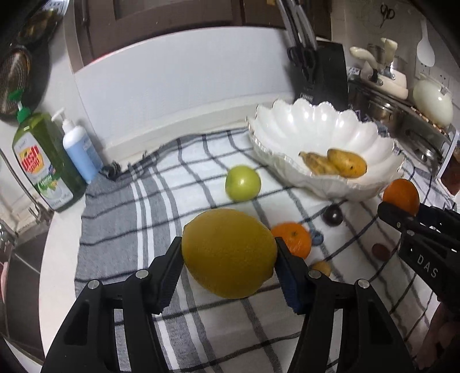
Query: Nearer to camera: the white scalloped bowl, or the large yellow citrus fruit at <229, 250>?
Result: the large yellow citrus fruit
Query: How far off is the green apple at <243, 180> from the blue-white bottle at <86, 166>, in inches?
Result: About 12.8 in apart.
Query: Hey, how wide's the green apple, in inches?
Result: 1.8 in or so.
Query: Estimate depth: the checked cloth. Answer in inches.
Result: The checked cloth sits about 9.6 in away.
